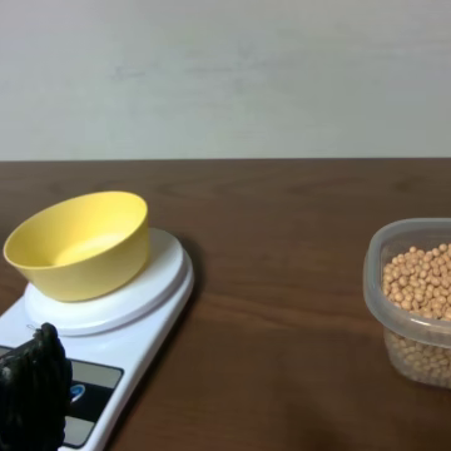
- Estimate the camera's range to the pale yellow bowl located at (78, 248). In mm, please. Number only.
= 381
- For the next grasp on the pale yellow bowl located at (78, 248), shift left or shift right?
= left
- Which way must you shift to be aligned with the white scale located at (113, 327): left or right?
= left
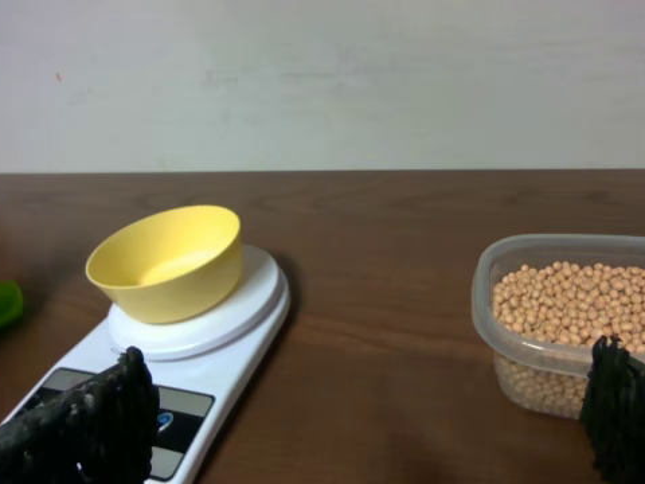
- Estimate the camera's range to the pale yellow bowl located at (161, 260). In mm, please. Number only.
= 382
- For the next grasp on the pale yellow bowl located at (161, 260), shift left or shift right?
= left
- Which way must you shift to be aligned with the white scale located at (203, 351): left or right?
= left
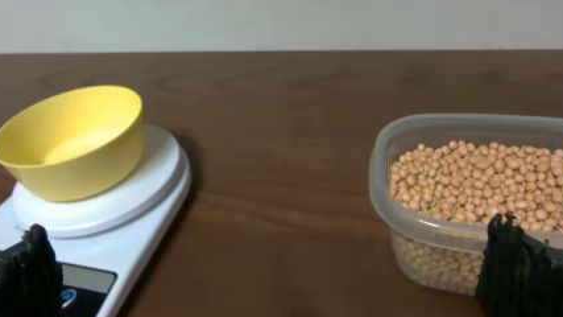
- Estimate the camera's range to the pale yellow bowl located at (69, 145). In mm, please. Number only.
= 381
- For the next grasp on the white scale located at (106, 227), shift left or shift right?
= left
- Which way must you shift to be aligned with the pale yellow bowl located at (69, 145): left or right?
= left
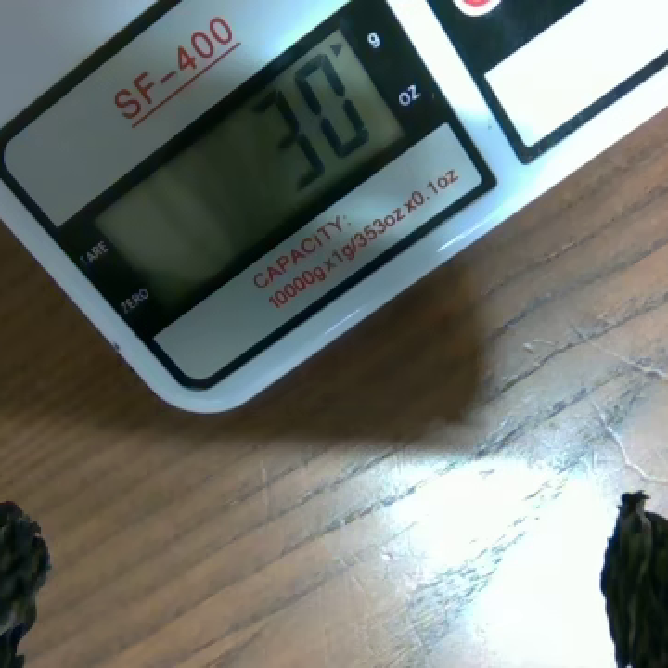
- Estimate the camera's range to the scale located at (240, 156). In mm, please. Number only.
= 102
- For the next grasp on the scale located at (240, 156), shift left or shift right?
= left
